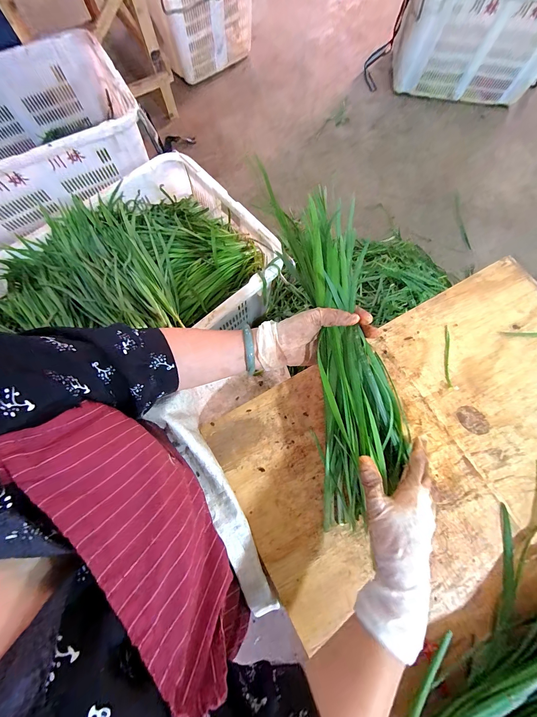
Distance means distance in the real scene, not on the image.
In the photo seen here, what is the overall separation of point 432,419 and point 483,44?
1.793m

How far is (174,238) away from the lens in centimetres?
68.0

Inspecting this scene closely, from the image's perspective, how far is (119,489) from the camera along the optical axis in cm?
21.4

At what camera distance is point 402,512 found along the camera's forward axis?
268 mm

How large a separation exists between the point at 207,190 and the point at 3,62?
2.684 feet

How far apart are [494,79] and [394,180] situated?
787 millimetres

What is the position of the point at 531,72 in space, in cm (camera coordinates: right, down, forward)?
(124.5, -135.4, 126.8)

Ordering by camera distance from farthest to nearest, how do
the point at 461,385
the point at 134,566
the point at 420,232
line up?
the point at 420,232 → the point at 461,385 → the point at 134,566

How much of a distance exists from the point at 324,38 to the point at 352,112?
66.8 cm

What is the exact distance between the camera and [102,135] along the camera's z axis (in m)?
0.770

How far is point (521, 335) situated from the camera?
16.91 inches

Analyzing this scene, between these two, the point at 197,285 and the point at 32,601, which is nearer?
the point at 32,601

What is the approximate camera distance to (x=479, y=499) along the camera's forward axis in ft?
1.184

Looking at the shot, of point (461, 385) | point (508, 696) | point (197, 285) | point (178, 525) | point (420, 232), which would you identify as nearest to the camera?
point (178, 525)

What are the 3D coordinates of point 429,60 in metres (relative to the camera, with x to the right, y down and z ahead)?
(0.761, -1.412, 1.267)

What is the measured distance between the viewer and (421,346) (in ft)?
1.396

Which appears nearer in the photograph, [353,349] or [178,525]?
[178,525]

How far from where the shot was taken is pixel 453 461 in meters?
0.374

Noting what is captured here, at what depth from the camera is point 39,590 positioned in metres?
0.160

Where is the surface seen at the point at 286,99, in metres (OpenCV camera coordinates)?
(0.087, -1.252, 1.295)

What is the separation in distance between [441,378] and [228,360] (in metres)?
0.326

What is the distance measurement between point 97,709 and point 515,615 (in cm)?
44.2
